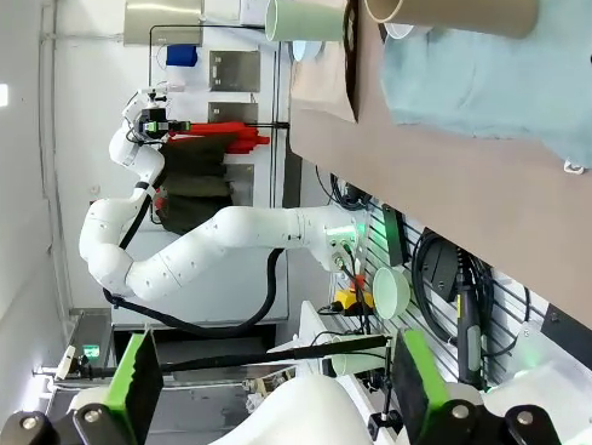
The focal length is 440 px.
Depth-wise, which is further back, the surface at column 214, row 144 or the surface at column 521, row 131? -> The surface at column 214, row 144.
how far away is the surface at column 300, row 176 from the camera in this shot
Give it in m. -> 4.50m.
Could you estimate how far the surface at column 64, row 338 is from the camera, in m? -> 3.98m.
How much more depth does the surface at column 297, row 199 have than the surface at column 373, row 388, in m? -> 3.56m.
